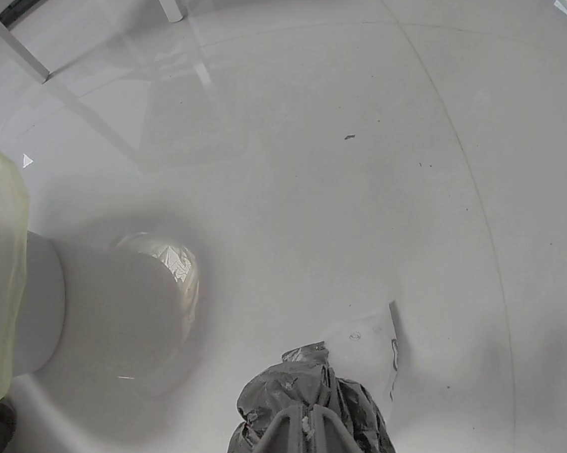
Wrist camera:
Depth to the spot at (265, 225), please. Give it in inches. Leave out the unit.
9.7
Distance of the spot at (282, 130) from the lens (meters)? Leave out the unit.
0.277
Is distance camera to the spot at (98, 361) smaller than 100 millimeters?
no
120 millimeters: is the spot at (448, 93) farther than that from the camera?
yes
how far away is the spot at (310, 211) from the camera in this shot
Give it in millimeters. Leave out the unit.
245
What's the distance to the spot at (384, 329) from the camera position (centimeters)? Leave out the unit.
20.0
